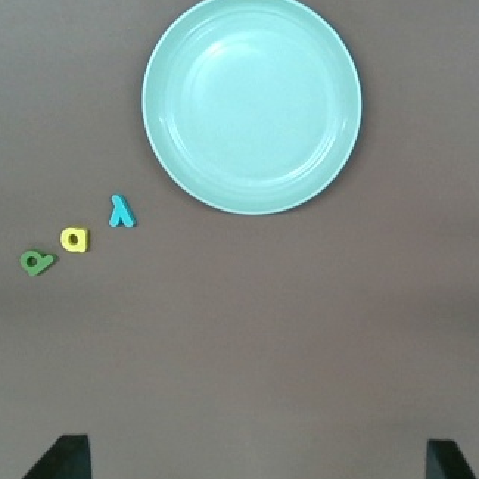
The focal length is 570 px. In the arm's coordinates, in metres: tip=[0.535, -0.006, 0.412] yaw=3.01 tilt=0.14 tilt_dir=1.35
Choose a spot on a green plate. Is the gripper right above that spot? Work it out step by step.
Green plate: at (251, 102)
Spot straight below the gripper: (290, 204)
Error right in the picture ≈ -0.037 m
Error up in the picture ≈ 0.094 m
Picture right, in the arm's axes = (cos(yaw), sin(yaw)) = (cos(3.01), sin(3.01)) = (-0.991, 0.131)
Picture up, in the arm's axes = (-sin(yaw), cos(yaw)) = (-0.131, -0.991)
Move = error right × picture right + error up × picture up = -0.037 × (-0.991, 0.131) + 0.094 × (-0.131, -0.991) = (0.024, -0.098) m
New position = tip + move = (0.535, -0.006) + (0.024, -0.098) = (0.559, -0.104) m
Length of the move = √(0.024² + (-0.098)²) = 0.101 m
Lined up (within 0.02 m)? 0.101 ≥ 0.02, so no
